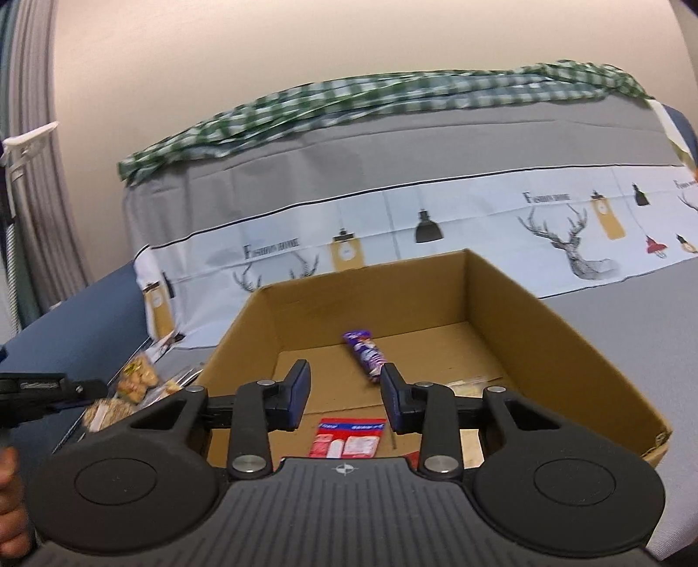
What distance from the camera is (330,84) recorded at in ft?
2.417

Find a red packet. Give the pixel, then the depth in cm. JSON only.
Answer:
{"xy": [349, 438], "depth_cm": 27.1}

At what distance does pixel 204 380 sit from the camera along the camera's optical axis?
0.753 feet

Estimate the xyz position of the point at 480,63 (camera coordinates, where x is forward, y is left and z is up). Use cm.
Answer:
(71.6, -39.2, 66.2)

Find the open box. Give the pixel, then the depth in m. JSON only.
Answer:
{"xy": [567, 349], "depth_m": 0.199}

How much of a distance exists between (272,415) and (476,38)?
42.05 inches

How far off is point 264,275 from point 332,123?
35.8cm

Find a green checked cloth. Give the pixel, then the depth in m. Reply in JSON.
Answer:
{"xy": [349, 100], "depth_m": 0.624}

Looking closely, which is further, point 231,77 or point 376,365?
point 231,77

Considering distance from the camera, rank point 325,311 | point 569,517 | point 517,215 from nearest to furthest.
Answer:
point 569,517 → point 325,311 → point 517,215

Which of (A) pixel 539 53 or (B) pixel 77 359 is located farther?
(A) pixel 539 53

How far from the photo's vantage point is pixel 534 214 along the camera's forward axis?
0.597 m

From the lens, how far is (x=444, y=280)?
408 millimetres

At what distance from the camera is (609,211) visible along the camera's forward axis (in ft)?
1.851

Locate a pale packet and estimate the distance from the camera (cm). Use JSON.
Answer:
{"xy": [473, 384], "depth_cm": 31.2}

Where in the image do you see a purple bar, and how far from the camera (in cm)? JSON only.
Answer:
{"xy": [367, 353], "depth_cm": 36.5}

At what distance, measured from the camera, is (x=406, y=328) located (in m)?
0.436

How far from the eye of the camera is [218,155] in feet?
2.105

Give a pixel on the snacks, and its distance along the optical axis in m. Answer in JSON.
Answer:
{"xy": [135, 380], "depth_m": 0.430}

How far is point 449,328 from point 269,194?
18.14 inches

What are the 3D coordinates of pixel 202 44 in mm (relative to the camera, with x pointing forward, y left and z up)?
(690, 427, 733)

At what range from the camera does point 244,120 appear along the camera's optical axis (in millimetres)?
635

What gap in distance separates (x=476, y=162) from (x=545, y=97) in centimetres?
31.2
